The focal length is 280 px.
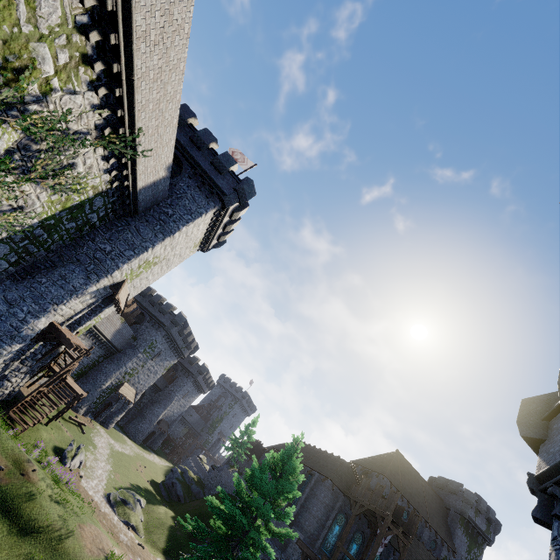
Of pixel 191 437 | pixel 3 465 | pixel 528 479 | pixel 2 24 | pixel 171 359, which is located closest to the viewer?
pixel 2 24

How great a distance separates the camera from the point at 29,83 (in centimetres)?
852

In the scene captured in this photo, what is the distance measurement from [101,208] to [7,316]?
748 centimetres

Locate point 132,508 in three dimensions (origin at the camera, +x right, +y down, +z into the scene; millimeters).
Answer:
(-12366, 19191, 23484)

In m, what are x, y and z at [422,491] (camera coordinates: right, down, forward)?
(21.12, 31.39, 41.59)

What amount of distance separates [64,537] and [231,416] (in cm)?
7036

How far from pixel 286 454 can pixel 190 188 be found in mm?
20128

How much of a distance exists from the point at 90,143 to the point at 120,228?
792 cm

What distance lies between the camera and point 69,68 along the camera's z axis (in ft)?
30.3

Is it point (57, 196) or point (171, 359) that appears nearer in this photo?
point (57, 196)

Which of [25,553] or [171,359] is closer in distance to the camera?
[25,553]

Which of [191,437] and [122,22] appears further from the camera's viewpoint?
[191,437]

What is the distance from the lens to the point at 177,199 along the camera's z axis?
21297 mm

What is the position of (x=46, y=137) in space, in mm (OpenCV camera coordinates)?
(-8875, -5411, 10656)

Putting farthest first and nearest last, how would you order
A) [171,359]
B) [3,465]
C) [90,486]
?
[171,359], [90,486], [3,465]

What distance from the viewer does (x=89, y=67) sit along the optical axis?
970cm

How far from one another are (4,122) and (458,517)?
6266 cm

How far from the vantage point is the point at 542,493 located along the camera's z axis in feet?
31.7

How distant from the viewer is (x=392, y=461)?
4053 cm

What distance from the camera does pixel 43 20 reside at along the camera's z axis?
776 centimetres

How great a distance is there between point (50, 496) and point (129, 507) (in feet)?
37.8

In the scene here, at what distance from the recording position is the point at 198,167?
22.5 metres

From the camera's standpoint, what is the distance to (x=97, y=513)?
1989 centimetres
